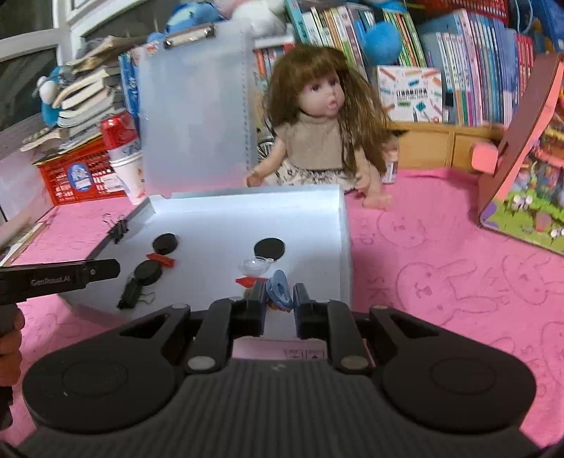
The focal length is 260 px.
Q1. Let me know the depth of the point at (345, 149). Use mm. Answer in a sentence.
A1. Measured from the camera, the point at (345, 149) is 347 mm away.

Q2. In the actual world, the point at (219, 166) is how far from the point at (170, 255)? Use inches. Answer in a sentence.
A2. The distance of the point at (219, 166) from the point at (170, 255) is about 6.9 in.

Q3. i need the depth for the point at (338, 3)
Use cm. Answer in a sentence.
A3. The estimated depth of the point at (338, 3) from the camera is 33.8 cm.

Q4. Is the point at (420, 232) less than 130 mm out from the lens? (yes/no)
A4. No

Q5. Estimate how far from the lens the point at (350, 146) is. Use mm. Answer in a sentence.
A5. Looking through the camera, the point at (350, 146) is about 341 mm away.

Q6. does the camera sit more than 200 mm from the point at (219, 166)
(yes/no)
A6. Yes

